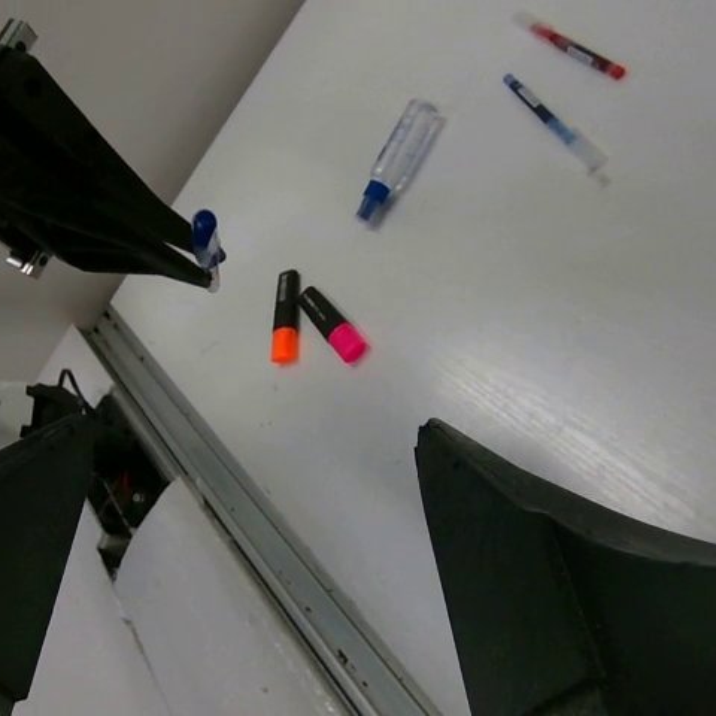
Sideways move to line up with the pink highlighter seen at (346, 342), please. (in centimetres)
Close to 6.9 centimetres to the right.
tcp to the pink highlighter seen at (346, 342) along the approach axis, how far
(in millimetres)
It's 275 millimetres.
